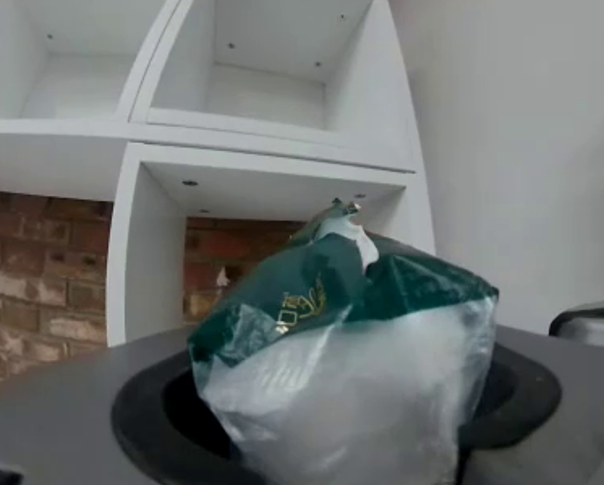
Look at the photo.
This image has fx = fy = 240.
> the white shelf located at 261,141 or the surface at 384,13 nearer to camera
The white shelf located at 261,141
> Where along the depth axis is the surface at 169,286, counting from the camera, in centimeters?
31.2 cm
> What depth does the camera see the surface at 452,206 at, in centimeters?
57.2 cm
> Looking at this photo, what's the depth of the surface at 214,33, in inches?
13.8 in
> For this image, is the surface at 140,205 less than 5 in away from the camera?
No
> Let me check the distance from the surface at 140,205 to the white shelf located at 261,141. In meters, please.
0.119 m
